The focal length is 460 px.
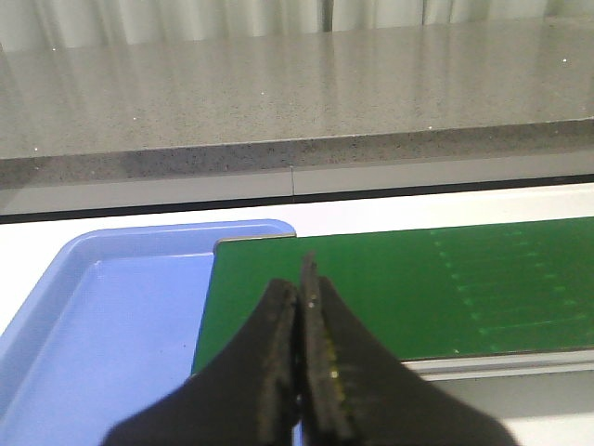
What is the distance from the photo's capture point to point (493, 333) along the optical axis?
32.5 cm

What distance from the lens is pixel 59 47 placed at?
40.58 inches

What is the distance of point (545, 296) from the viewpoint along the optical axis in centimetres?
35.1

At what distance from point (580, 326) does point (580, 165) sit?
1.121 ft

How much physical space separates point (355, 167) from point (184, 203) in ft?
0.765

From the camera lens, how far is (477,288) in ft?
1.192

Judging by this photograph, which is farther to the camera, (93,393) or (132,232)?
(132,232)

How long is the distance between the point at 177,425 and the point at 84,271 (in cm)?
51.2

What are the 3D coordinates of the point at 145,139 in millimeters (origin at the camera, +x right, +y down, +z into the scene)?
(-196, -83, 591)

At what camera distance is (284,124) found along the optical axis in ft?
1.996

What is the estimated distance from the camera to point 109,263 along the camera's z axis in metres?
0.525

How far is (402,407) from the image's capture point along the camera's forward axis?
58 millimetres

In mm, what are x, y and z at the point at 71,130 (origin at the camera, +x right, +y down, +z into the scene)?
(-307, -100, 628)

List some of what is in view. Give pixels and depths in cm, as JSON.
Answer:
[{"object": "green belt", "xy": [418, 288], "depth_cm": 36.8}, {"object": "blue tray", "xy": [101, 315], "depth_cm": 45.7}]

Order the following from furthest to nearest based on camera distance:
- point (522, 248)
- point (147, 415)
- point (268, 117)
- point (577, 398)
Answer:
1. point (268, 117)
2. point (522, 248)
3. point (577, 398)
4. point (147, 415)

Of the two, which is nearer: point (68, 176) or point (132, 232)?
point (132, 232)

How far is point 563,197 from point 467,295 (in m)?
0.331

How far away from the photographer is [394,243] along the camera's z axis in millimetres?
418
